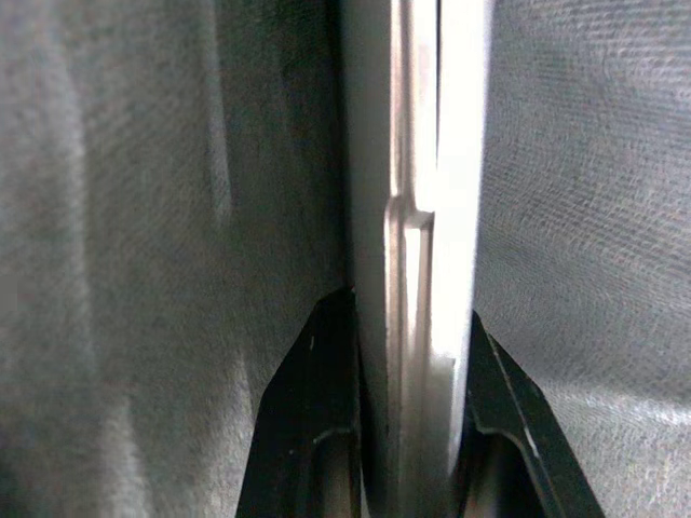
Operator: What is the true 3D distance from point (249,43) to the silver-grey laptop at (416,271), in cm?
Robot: Just about 5 cm.
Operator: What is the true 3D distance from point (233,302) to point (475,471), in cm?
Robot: Just about 5 cm.
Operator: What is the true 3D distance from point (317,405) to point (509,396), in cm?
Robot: Just about 3 cm.
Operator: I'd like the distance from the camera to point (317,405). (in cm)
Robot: Roughly 6 cm from the viewpoint.
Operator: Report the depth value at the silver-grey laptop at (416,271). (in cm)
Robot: Depth: 6 cm.
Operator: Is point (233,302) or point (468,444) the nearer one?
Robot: Point (468,444) is closer to the camera.
